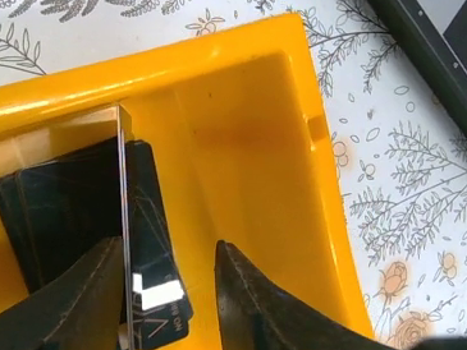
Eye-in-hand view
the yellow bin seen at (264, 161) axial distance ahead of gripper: 3.7cm
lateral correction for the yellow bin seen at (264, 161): right
